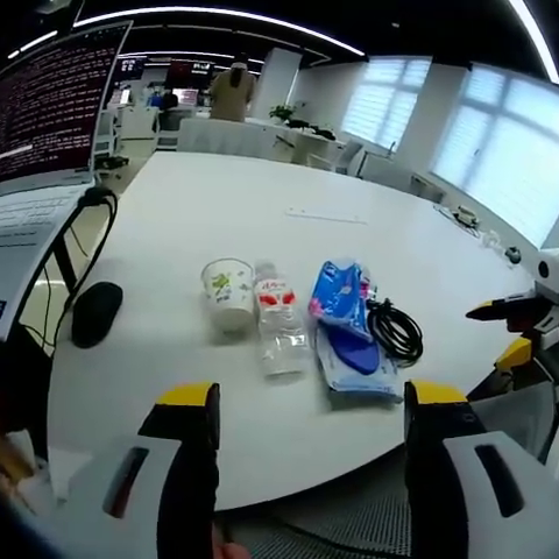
Q1. Right or left: which direction should I push the black mouse to close its gap with the photo's centre line?
A1. Right.

Q2. Does dragging the black mouse leftward take it away from the middle of the image?
A2. Yes.

